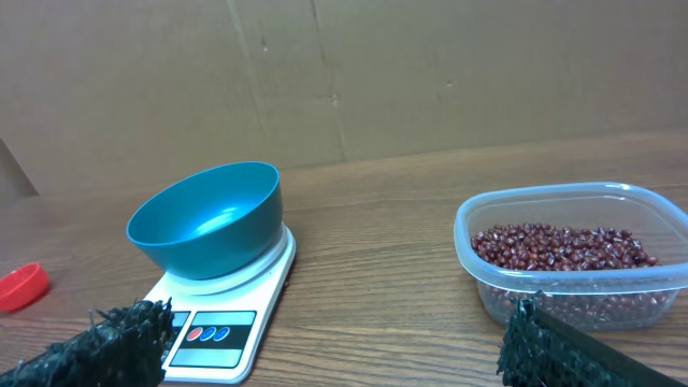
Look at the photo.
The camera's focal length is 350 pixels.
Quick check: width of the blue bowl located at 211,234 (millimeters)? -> roughly 138 mm
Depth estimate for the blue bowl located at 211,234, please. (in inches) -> roughly 12.2 in
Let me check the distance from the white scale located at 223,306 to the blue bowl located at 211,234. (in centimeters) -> roughly 7.9 cm
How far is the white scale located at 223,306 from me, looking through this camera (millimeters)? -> roughly 339 mm
